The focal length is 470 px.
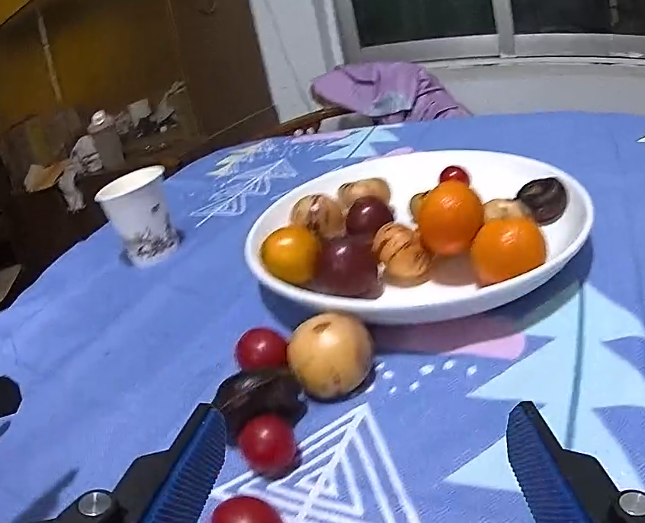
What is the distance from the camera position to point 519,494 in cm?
16.3

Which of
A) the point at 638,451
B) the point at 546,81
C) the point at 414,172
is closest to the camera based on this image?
the point at 638,451

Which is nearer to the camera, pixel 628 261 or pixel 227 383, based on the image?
pixel 227 383

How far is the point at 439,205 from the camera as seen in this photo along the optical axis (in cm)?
27.4

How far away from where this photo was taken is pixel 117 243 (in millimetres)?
522

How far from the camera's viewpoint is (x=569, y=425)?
18.6 centimetres

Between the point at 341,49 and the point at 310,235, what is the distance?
144.5cm

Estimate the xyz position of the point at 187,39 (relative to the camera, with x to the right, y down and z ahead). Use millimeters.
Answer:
(-395, -632, 1194)

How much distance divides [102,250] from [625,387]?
1.734 feet

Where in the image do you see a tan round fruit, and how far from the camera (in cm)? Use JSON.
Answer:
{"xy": [329, 353], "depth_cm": 23.0}

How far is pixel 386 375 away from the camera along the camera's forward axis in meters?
0.247

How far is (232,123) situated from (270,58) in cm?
31.0

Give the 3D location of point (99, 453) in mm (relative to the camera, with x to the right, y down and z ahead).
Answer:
(-134, 110, 238)

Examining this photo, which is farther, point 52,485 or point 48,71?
point 48,71

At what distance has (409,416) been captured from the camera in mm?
220

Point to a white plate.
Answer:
(564, 245)

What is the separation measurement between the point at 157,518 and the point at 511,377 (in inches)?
7.74

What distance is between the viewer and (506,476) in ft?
0.568

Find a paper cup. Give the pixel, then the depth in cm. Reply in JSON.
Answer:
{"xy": [139, 215], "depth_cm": 42.7}

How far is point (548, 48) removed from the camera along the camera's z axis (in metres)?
1.257
